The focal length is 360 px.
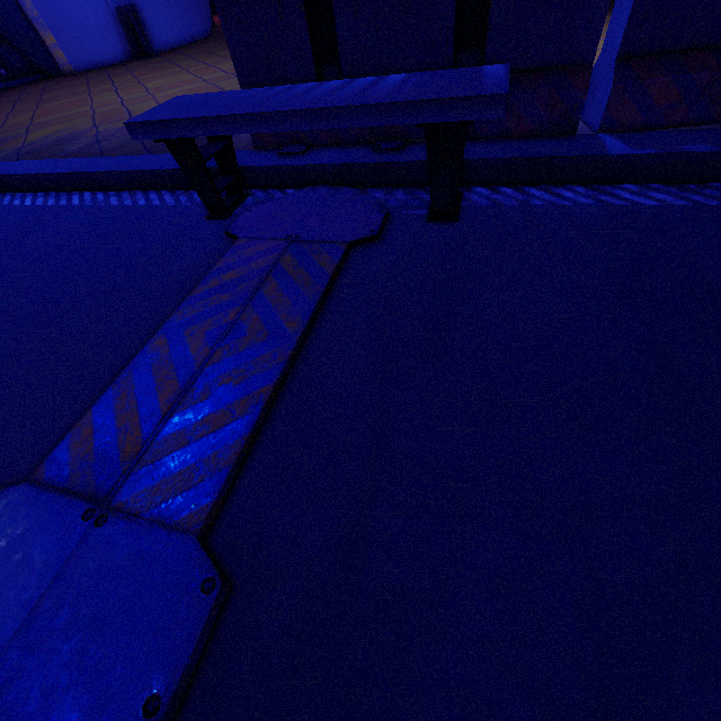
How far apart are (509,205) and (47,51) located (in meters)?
12.1

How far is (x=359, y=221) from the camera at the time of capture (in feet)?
7.52

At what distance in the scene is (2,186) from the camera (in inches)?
145

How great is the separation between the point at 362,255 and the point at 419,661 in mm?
1813

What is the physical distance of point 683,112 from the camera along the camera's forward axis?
7.74 feet

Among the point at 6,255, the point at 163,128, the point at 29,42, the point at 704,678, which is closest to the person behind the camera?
the point at 704,678

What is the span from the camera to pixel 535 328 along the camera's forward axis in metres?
1.54

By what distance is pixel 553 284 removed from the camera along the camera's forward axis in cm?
171

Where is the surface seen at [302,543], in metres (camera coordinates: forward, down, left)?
(1.09, 0.55, 0.17)

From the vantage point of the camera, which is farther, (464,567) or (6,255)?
(6,255)

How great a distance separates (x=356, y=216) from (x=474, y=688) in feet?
7.48

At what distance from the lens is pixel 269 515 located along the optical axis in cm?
116

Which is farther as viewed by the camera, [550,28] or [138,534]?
[550,28]

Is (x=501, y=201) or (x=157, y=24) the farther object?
(x=157, y=24)

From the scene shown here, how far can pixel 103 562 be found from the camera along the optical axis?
109 centimetres

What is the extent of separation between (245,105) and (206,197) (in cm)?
71

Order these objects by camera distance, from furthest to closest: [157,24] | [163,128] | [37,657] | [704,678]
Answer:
1. [157,24]
2. [163,128]
3. [37,657]
4. [704,678]

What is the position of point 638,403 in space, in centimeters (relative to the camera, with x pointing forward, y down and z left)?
(125, 15, -96)

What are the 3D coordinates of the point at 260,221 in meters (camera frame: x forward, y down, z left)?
(2.47, -0.95, 0.68)

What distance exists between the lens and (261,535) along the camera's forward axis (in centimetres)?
112

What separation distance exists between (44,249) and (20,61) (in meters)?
10.4

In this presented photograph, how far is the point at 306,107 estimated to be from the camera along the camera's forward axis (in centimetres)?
188

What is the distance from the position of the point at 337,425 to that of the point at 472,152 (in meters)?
2.21
